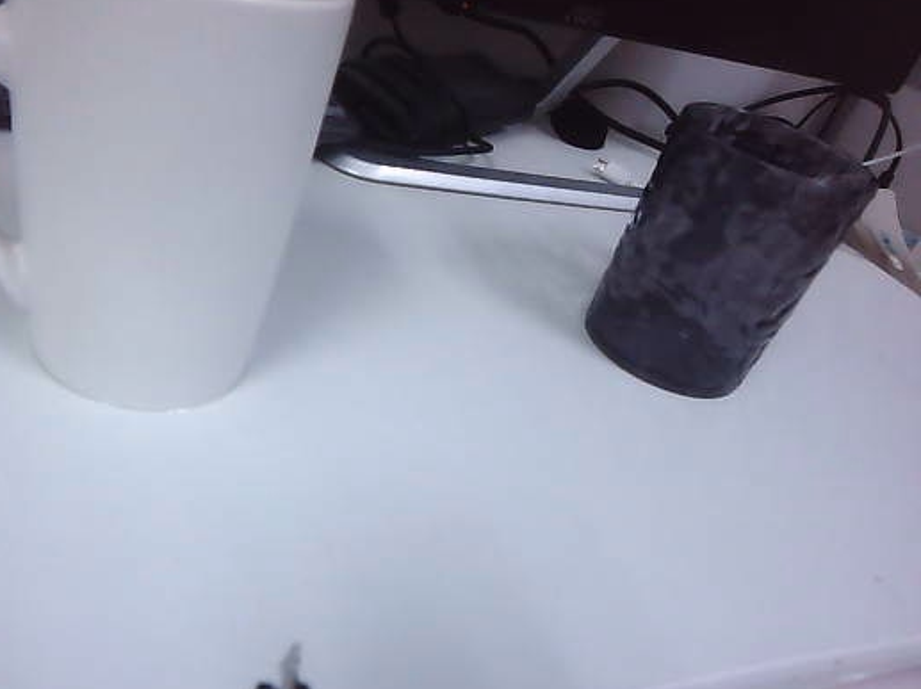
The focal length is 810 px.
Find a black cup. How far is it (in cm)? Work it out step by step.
Pixel: (717, 255)
Edges: (654, 384), (791, 124)
Size in the image = sqrt((791 - 654)**2 + (384 - 124)**2) = 294 px
Real size ~ 11.6 cm
Depth = focal length * real size / size in the image = 810 * 11.6 / 294 = 32.0 cm
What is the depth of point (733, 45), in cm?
49.4
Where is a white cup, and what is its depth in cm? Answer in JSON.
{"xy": [164, 175], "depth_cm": 19.7}
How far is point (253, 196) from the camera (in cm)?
21.0
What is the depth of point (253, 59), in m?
0.183
